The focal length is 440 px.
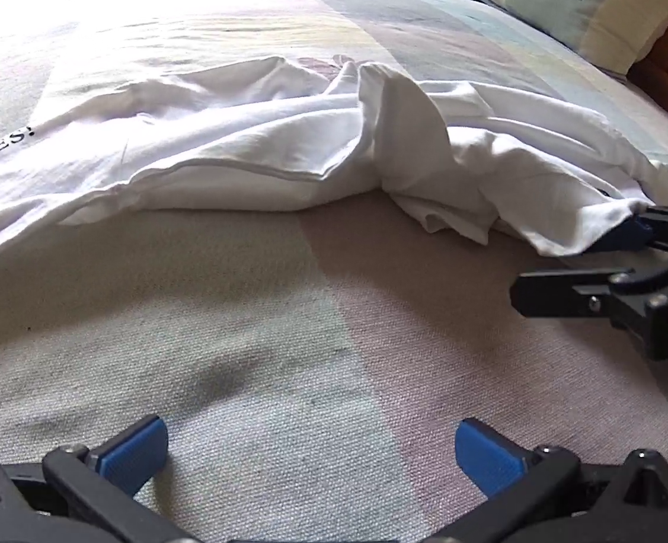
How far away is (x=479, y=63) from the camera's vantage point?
0.493m

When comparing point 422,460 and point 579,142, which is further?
point 579,142

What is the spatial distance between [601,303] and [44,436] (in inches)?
8.46

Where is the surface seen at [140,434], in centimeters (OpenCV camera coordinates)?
(-5.7, 4.7, 11.4)

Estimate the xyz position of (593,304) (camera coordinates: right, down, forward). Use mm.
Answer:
(101, 11, 150)

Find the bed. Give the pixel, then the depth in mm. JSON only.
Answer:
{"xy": [211, 344], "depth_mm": 169}

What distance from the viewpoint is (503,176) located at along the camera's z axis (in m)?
0.219

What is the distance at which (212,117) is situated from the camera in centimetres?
24.2

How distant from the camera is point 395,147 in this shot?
212mm

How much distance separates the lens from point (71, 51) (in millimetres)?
358

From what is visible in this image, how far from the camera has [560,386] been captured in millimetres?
189

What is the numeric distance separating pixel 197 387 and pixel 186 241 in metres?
0.078

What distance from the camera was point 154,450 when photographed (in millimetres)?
121

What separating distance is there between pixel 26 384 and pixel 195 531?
88mm

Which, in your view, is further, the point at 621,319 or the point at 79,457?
the point at 621,319

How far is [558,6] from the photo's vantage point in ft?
2.433

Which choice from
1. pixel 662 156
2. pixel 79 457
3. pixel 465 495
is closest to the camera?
pixel 79 457

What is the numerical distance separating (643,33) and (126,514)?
1043 millimetres
